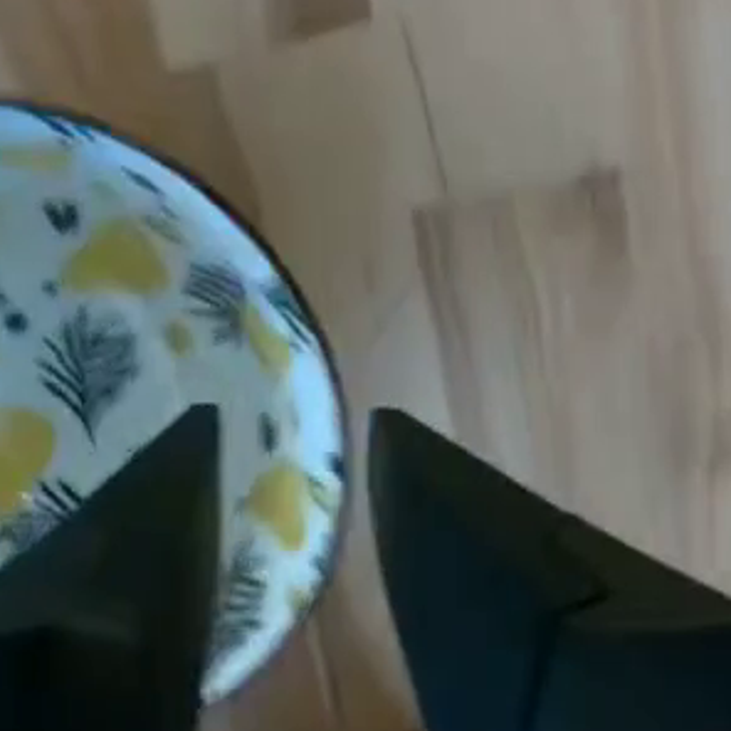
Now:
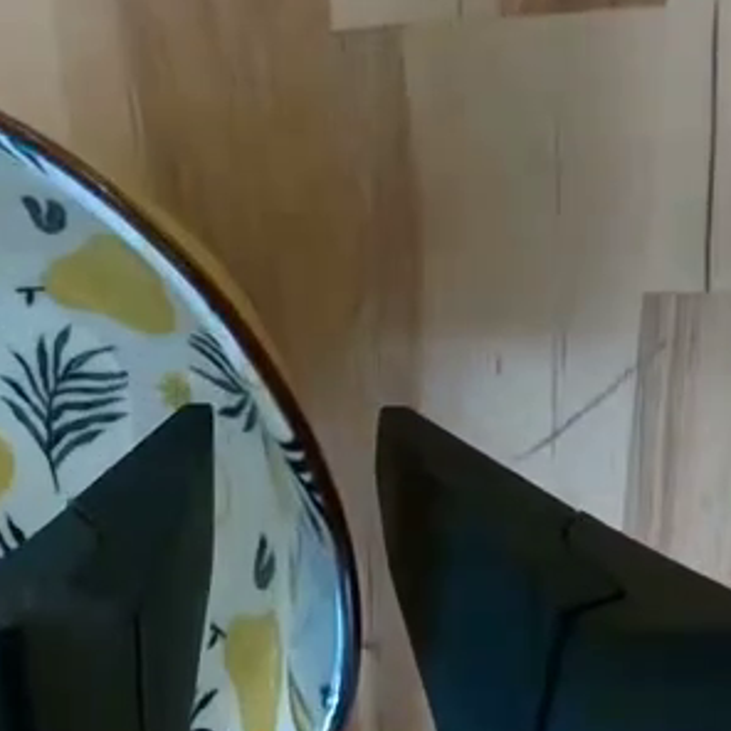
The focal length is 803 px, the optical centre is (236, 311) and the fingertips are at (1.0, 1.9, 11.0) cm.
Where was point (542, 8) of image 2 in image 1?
[296, 37]
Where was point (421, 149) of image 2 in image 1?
[245, 145]
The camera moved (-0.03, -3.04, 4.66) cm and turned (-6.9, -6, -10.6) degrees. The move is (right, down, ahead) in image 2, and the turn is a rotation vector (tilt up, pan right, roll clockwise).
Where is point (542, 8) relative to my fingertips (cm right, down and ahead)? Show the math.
In image 1: (296, 37)
Lens distortion: small
Corrected for the turn = (296, 37) rotated by (6.9, 6, 10.6) degrees = (449, -56)
Disparity in x = 449 - 542 = -93 px
Pixels from centre = 449 - 236 = 213 px
Depth = (focal length * move right - pixels from centre * move ahead) / disparity = (803 * (-0.03) - 213 * 4.66) / (-93) = (-24.09 - 992.58) / (-93) = -1016.67 / (-93) = 10.9 cm
Right of the camera = (x - centre x) * depth / focal length = (542 - 236) * 10.9 / 803 = 4.2 cm
Down from the camera = (y - centre y) * depth / focal length = (8 - 311) * 10.9 / 803 = -4.1 cm
From the fingertips = (right, down, depth) - fingertips = (4.2, -4.1, 10.9) - (1.0, 1.9, 11.0) = (3.2, -6.0, -0.1) cm
Is that point where the fingertips would close? no
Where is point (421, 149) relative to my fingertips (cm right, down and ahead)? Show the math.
In image 1: (245, 145)
Lens distortion: small
Corrected for the turn = (245, 145) rotated by (6.9, 6, 10.6) degrees = (372, 52)
Disparity in y = 52 - 149 = -97 px
Pixels from centre = 52 - 311 = -259 px
Depth = (focal length * move down - pixels from centre * move ahead) / disparity = (803 * (-3.04) - (-259) * 4.66) / (-97) = (-2441.12 - (-1206.94)) / (-97) = -1234.18 / (-97) = 12.7 cm
Right of the camera = (x - centre x) * depth / focal length = (421 - 236) * 12.7 / 803 = 2.9 cm
Down from the camera = (y - centre y) * depth / focal length = (149 - 311) * 12.7 / 803 = -2.6 cm
From the fingertips = (right, down, depth) - fingertips = (2.9, -2.6, 12.7) - (1.0, 1.9, 11.0) = (1.9, -4.5, 1.7) cm
Is that point where the fingertips would close? no
